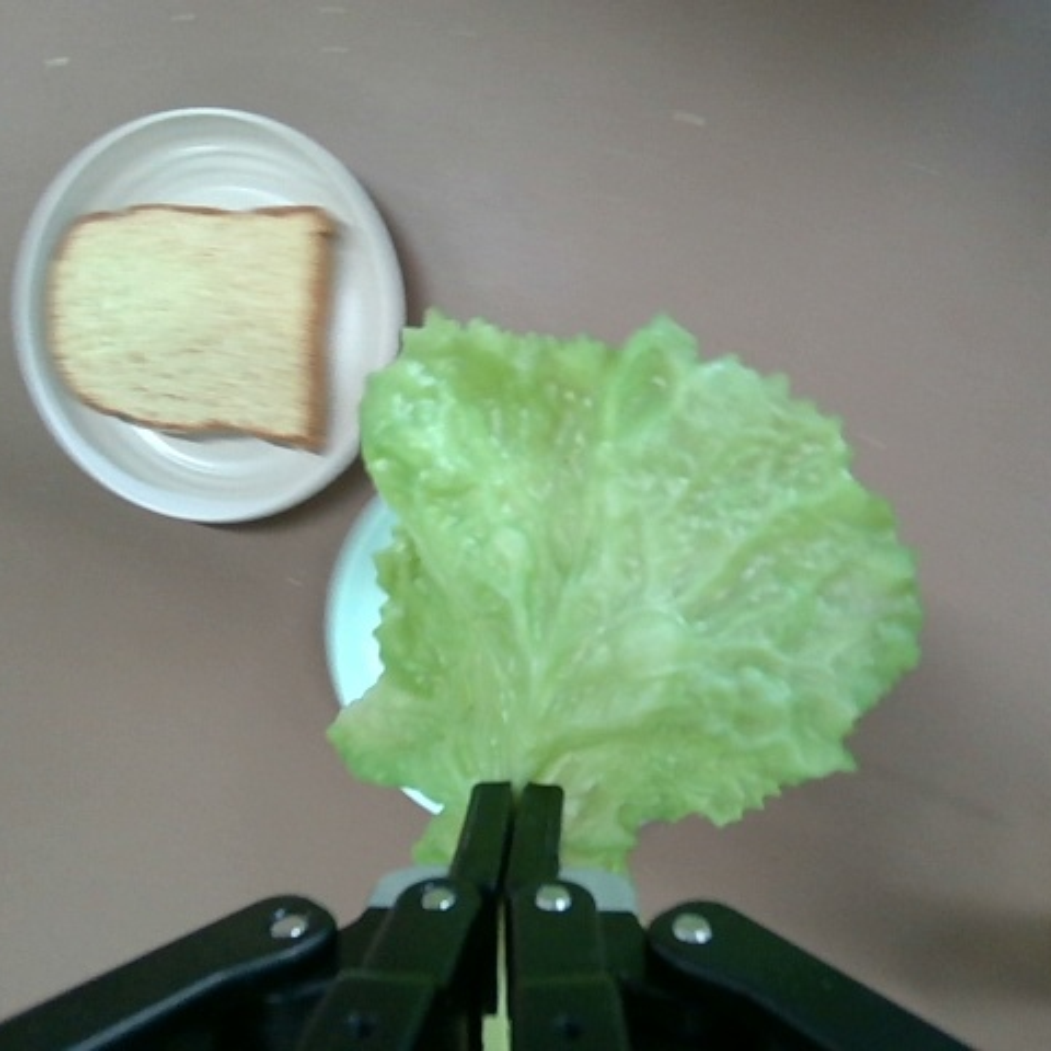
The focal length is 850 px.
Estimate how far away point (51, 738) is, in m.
0.472
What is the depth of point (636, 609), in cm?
14.8
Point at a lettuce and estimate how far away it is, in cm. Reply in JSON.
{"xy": [627, 590], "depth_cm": 14.8}
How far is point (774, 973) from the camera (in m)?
0.100
